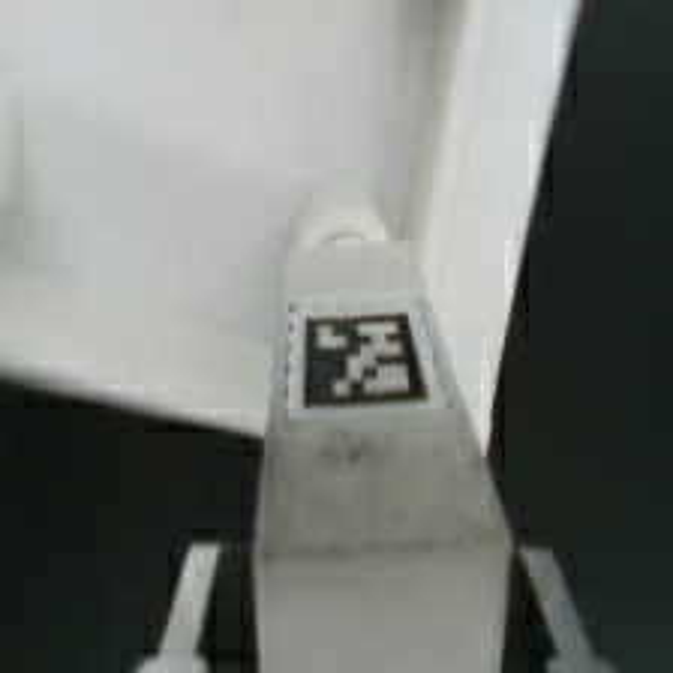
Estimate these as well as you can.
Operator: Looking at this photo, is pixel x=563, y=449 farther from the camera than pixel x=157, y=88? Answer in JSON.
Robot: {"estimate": true}
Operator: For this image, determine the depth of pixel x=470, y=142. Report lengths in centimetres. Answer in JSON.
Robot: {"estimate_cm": 12.2}
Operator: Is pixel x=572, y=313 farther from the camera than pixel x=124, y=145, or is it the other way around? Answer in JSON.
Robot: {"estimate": "pixel x=572, y=313"}
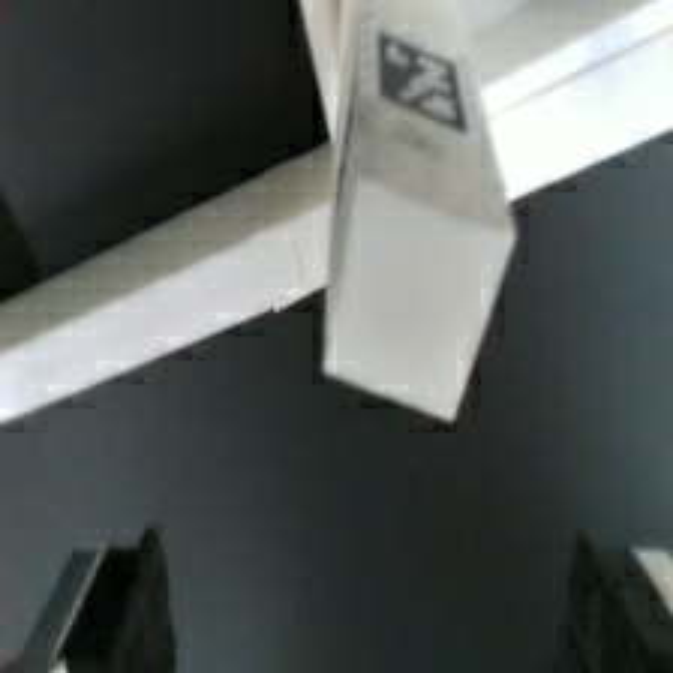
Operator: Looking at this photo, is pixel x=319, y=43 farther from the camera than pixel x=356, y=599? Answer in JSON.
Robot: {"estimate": false}
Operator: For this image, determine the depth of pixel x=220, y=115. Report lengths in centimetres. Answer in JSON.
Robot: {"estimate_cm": 19.8}
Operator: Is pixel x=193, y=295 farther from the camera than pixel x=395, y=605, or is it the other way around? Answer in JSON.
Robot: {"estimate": "pixel x=395, y=605"}
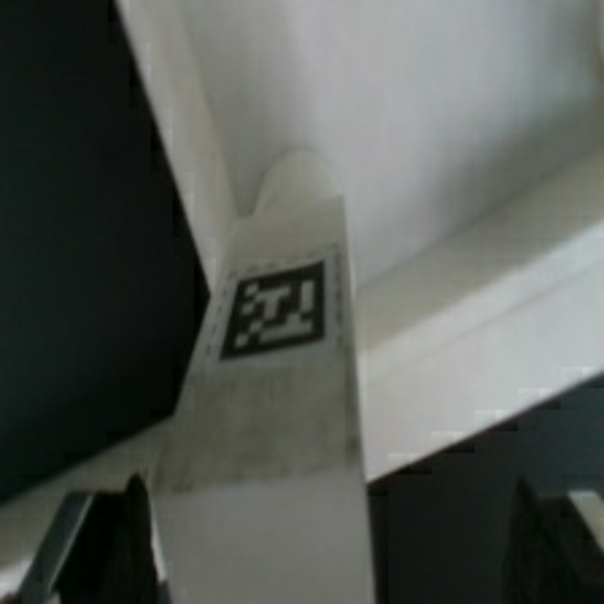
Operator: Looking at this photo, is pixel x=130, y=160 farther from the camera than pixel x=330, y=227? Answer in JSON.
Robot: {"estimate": true}
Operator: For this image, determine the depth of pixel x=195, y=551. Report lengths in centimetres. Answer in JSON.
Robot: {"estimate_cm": 6.6}
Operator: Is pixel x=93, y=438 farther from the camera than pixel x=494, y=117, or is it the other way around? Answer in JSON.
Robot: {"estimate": "pixel x=93, y=438"}
